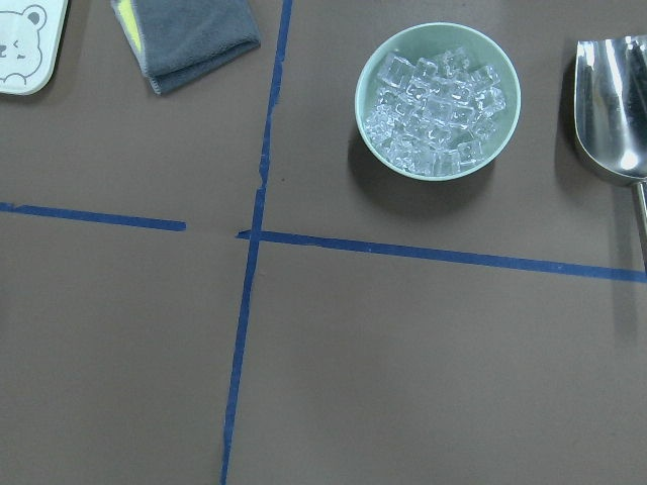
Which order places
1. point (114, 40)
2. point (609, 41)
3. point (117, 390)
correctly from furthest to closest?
point (114, 40) > point (117, 390) > point (609, 41)

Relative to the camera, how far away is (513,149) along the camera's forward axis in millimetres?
432

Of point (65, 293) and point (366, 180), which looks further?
point (65, 293)

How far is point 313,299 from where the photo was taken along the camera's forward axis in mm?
445

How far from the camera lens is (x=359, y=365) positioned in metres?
0.43

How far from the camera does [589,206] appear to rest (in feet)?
1.38

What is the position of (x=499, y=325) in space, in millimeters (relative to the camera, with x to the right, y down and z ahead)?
(158, 77, 421)

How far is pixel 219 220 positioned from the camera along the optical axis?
0.46 metres

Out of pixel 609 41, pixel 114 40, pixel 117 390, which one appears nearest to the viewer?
pixel 609 41

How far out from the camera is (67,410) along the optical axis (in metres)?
0.47

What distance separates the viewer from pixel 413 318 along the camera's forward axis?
431 millimetres

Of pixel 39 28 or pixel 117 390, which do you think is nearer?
pixel 117 390

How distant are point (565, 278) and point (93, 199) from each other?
0.47 meters

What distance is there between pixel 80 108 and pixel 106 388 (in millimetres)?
291

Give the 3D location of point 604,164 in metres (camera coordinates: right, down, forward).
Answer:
(0.235, -0.065, 0.392)

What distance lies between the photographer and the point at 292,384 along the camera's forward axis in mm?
440

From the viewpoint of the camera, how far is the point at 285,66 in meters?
0.47

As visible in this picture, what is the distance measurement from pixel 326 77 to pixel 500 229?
22.2 centimetres

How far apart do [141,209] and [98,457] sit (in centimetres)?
24.8

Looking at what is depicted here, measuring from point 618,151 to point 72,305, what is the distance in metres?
0.53

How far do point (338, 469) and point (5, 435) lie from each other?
34.1 centimetres

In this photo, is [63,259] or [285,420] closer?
[285,420]

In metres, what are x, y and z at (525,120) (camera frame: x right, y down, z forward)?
(0.186, -0.112, 0.433)
